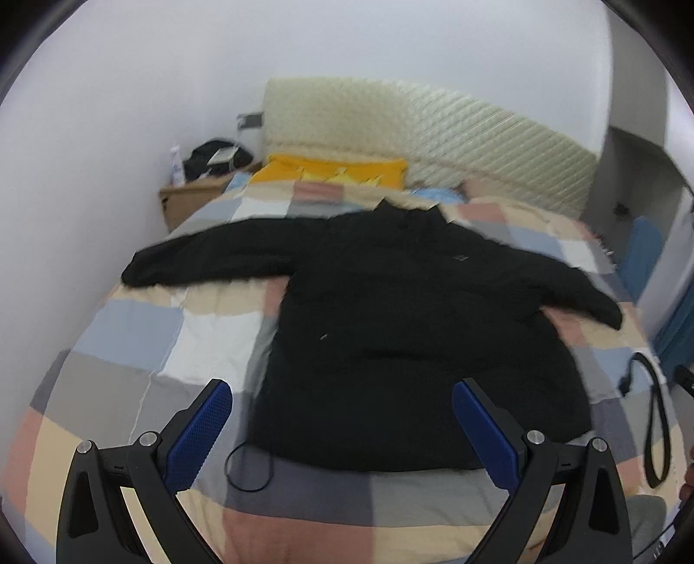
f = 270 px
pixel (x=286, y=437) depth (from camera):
11.1 inches
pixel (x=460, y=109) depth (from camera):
34.9 inches
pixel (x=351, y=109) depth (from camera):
38.7 inches
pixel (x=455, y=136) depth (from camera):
38.3 inches
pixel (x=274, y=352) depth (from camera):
14.5 inches
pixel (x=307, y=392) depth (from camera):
12.6 inches
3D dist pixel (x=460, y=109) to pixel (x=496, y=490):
52.4 inches
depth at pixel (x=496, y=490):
9.8 inches
